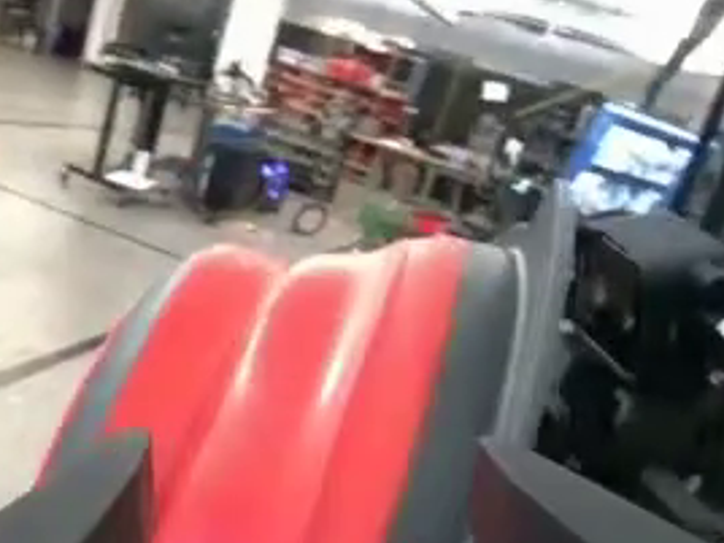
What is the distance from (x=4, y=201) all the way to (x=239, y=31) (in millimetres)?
1765

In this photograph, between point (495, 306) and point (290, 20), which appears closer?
point (495, 306)

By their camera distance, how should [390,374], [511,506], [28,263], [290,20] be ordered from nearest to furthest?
[511,506] < [390,374] < [28,263] < [290,20]

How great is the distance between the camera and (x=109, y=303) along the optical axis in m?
4.138

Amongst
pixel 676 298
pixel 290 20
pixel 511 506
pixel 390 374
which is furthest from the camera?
pixel 290 20

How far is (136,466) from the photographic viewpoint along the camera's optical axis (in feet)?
0.301

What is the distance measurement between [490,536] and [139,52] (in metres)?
5.620

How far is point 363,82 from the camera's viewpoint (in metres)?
5.258

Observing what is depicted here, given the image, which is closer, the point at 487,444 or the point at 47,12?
the point at 487,444

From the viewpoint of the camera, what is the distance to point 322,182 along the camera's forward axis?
5.356 m

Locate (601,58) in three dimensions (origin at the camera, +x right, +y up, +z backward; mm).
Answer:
(1252, 1133, -4994)

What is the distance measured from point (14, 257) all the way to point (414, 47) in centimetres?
251.3

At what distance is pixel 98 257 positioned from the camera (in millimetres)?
4743

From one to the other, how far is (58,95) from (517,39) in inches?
113.57

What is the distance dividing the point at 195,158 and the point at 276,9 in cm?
103.0

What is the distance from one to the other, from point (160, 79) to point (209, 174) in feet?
2.165

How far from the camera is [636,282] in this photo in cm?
30.2

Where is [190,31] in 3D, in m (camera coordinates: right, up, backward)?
(-1.058, 1.459, -5.344)

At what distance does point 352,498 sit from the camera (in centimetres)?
13.5

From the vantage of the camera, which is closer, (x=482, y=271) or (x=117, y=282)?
(x=482, y=271)

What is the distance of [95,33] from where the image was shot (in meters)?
5.414

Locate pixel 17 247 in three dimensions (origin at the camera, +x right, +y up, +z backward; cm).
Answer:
(-183.5, 13.4, -447.8)

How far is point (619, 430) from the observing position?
30.5 cm
